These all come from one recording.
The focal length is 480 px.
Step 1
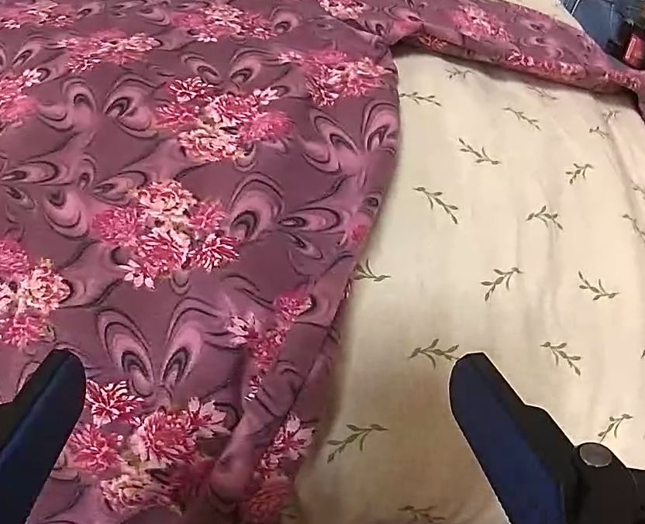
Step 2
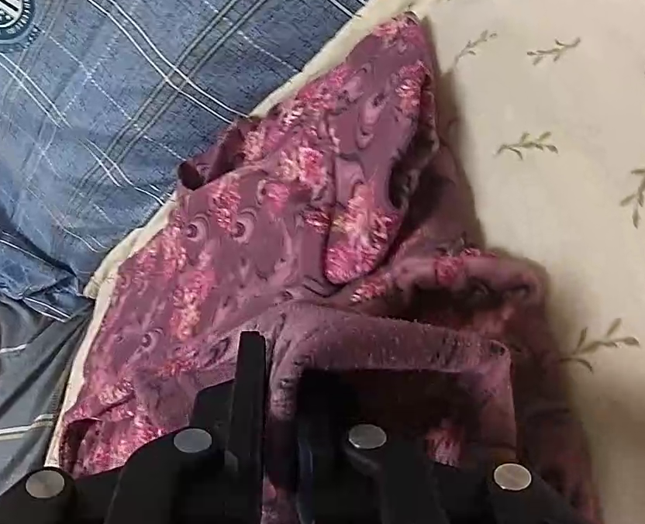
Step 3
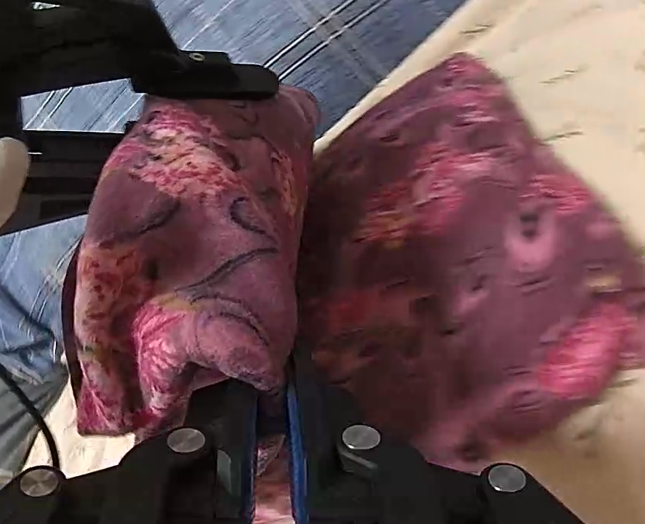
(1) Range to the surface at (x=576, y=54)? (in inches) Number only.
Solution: 8.6
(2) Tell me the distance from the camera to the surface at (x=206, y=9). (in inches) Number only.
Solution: 14.5
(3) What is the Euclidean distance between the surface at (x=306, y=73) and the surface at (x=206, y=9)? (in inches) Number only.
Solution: 4.3
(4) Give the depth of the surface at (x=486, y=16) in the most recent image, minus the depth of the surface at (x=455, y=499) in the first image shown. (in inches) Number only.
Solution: 5.2
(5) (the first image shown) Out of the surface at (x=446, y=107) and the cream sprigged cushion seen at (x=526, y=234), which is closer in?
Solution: cream sprigged cushion seen at (x=526, y=234)
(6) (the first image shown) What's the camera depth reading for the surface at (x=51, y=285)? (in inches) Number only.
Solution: 7.0
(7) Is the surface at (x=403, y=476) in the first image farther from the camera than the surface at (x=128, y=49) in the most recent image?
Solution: Yes
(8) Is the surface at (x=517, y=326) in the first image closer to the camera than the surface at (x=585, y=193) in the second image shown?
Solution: No
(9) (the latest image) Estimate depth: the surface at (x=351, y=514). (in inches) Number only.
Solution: 2.7
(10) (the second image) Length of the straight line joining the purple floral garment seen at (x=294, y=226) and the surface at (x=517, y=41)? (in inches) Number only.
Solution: 6.0
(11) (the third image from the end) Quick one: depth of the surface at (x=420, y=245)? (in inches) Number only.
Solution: 9.4
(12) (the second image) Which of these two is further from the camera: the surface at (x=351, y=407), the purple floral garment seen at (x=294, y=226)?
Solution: purple floral garment seen at (x=294, y=226)
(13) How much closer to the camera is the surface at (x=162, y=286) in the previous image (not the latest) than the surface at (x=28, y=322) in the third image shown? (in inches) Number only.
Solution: 8.6
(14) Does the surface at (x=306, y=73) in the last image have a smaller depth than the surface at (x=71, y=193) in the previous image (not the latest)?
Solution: Yes
